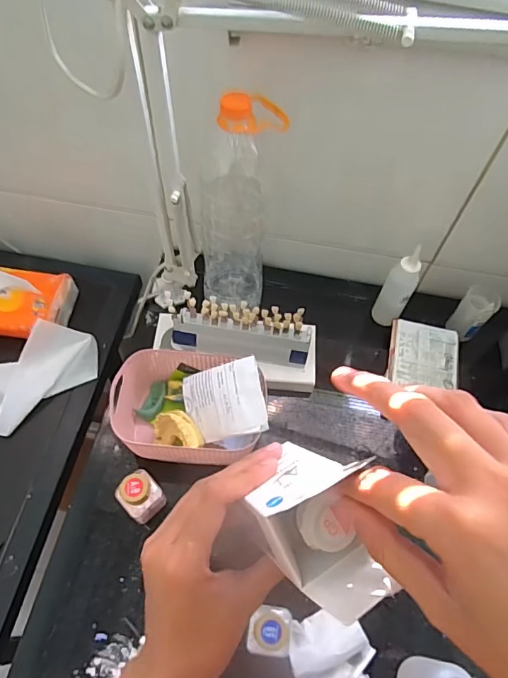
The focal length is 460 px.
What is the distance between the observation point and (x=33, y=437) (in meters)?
0.661

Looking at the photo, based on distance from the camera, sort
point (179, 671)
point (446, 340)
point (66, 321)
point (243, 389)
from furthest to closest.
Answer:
point (66, 321) > point (446, 340) > point (243, 389) > point (179, 671)

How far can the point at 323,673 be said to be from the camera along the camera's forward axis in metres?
0.463

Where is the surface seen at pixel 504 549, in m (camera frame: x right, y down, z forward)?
(0.081, 0.068, 0.151)

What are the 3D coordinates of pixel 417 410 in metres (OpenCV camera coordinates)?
(0.068, 0.030, 0.194)

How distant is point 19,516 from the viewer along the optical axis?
0.606 meters

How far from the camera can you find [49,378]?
2.232 ft

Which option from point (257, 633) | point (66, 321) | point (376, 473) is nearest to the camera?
point (376, 473)

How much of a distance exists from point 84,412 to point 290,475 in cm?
49.2

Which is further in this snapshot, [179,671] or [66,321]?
[66,321]

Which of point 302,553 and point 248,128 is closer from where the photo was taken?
point 302,553

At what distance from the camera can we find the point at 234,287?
2.315 feet

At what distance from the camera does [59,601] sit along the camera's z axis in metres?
0.506

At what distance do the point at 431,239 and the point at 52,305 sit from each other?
57.8 cm

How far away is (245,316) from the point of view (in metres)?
0.572

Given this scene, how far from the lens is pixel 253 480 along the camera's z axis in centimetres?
27.1

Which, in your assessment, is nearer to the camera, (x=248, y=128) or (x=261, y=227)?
(x=248, y=128)

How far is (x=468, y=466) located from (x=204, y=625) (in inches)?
7.15

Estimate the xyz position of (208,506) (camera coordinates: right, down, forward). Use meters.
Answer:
(-0.025, 0.092, 0.257)

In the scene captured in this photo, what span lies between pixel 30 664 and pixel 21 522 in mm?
169

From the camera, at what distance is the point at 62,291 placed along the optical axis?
0.724 metres

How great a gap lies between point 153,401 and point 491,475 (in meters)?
0.482

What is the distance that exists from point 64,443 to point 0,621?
0.217m
